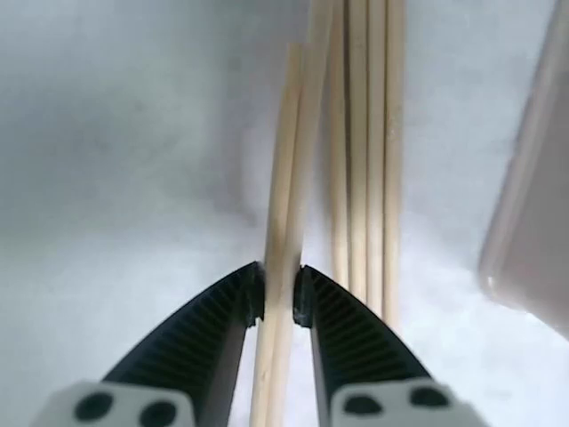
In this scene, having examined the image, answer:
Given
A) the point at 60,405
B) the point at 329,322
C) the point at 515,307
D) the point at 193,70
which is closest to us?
the point at 60,405

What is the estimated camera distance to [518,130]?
14.5 cm

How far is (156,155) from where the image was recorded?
5.30 inches

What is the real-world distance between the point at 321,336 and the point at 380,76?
0.285 ft

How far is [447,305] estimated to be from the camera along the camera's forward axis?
0.160m

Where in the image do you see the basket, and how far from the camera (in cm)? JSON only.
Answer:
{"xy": [533, 197], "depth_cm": 14.6}

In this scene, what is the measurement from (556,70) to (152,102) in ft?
0.447

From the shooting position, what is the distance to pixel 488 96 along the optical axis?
0.142 metres

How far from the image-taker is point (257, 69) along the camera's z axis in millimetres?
131

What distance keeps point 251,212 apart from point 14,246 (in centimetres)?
8.0

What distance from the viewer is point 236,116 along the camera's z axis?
134 mm

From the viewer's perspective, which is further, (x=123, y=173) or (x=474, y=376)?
(x=474, y=376)

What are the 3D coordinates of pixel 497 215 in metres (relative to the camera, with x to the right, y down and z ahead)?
(0.077, 0.001, 0.151)

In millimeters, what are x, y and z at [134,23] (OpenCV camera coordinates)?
(-49, -59, 124)

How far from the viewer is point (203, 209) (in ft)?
0.461

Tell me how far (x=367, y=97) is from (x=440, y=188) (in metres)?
0.043

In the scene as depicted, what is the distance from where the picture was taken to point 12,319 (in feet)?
0.464
